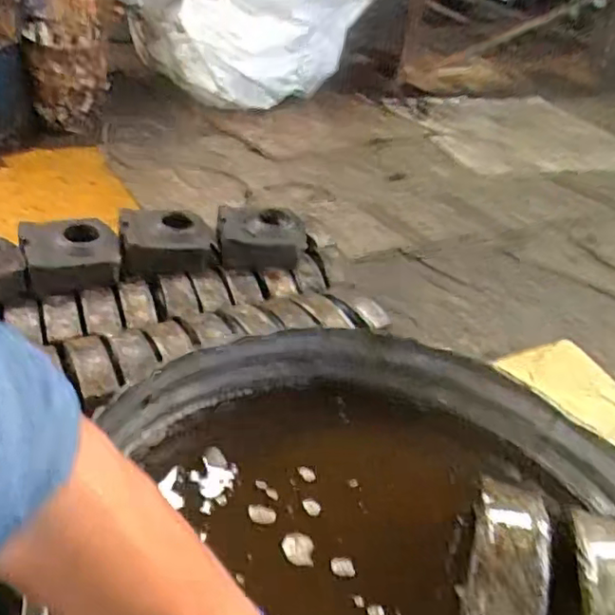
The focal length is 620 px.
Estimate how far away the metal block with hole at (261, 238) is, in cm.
135.4
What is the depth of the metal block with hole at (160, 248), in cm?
131.4
